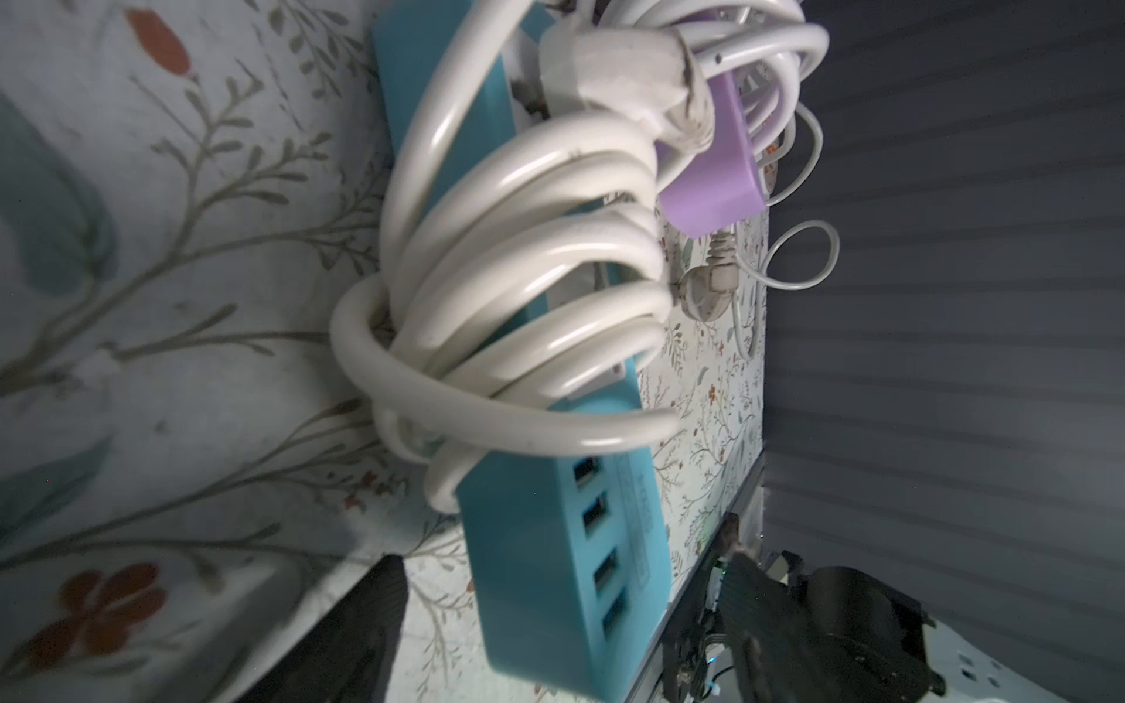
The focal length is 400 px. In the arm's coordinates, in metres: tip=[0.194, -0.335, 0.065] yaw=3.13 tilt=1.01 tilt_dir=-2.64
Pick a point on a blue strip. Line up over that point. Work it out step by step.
Blue strip: pixel (547, 578)
Going straight down, the gripper lands at: (562, 574)
Offset right in the image ≈ -0.013 m
Offset up in the image ≈ 0.007 m
Image right, in the arm's axes = (cos(yaw), sin(yaw)) = (cos(3.13), sin(3.13)) = (-1.000, 0.012)
Image up, in the arm's axes = (-sin(yaw), cos(yaw)) = (-0.012, -1.000)
Move = offset right × image right + offset up × image up = -0.013 × (-1.000, 0.012) + 0.007 × (-0.012, -1.000) = (0.013, -0.007) m
New position = tip + move = (0.194, -0.335) + (0.013, -0.007) = (0.207, -0.342) m
Distance to move = √(0.013² + (-0.007)²) = 0.015 m
Lined up before moving (within 0.02 m)? 0.015 < 0.02, so yes
